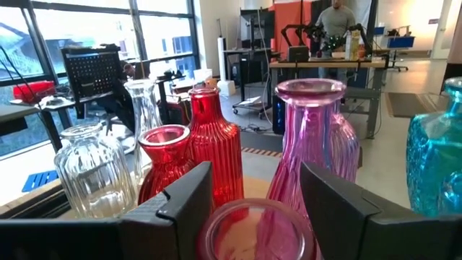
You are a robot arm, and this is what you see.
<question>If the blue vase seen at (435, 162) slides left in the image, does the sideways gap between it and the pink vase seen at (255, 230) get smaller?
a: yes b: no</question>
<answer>a</answer>
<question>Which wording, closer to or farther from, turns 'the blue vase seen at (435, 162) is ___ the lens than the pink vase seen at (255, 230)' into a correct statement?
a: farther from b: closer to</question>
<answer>a</answer>
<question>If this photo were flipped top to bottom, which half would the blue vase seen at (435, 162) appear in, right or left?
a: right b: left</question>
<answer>a</answer>
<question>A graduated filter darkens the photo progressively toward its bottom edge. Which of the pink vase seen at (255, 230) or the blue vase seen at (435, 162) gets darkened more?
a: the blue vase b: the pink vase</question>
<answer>b</answer>
